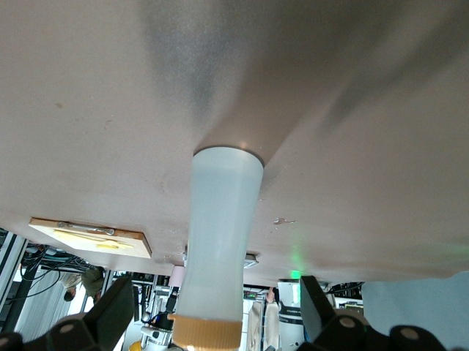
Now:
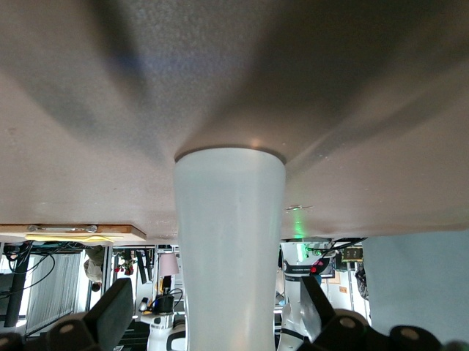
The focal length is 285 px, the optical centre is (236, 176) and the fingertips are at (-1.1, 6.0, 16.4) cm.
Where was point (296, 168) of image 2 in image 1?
[273, 172]
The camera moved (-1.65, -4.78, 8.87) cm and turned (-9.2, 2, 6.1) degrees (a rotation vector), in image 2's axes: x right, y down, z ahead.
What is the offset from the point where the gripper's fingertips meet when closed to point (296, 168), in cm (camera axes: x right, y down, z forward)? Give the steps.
Same point in image 1: (273, 172)
Lens distortion: small
Corrected for the turn = (273, 172) rotated by (9.2, -2, -6.1) degrees = (260, 122)
Parallax in y = 122 − 168 = -46 px
Pixels from centre = 122 − 176 = -54 px
Depth = (focal length × move down − pixels from centre × move ahead) / parallax = (285 × (-4.78) − (-54) × 8.87) / (-46) = (-1362.3 − (-478.98)) / (-46) = -883.32 / (-46) = 19.2 cm
Right of the camera = (x − centre x) × depth / focal length = (296 − 236) × 19.2 / 285 = 4.0 cm
Down from the camera = (y − centre y) × depth / focal length = (168 − 176) × 19.2 / 285 = -0.5 cm
From the fingertips = (right, down, depth) − fingertips = (4.0, -0.5, 19.2) − (-1.1, 6.0, 16.4) = (5.1, -6.5, 2.8) cm
Between the fingers? no
